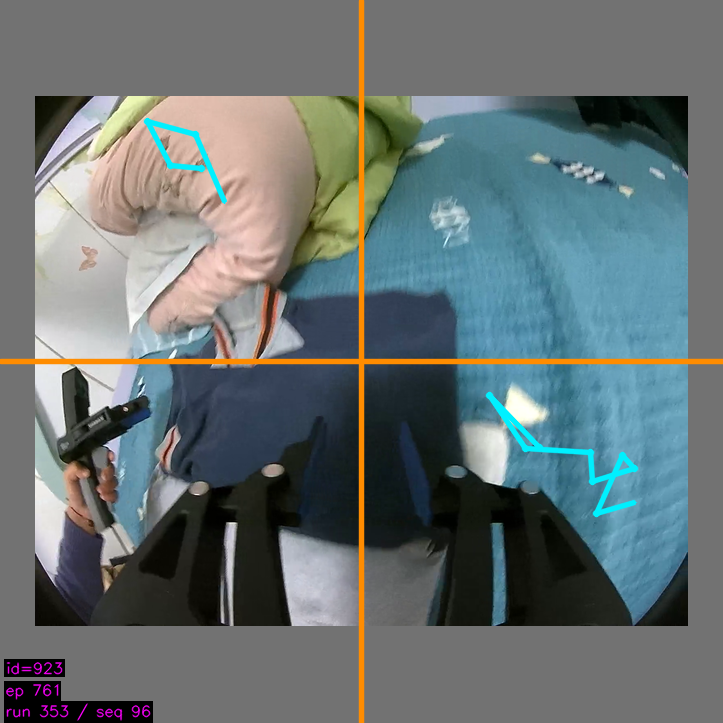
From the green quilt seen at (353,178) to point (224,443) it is 354 mm.
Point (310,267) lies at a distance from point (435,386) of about 227 mm.
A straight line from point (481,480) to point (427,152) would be 491 mm long.
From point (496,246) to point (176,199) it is 355 mm.
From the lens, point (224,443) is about 227 mm away.
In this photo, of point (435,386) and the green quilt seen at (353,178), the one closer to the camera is point (435,386).
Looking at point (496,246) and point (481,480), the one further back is point (496,246).
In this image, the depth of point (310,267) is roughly 305 mm.
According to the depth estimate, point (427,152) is 323 mm from the camera.
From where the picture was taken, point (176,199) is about 186 mm away.
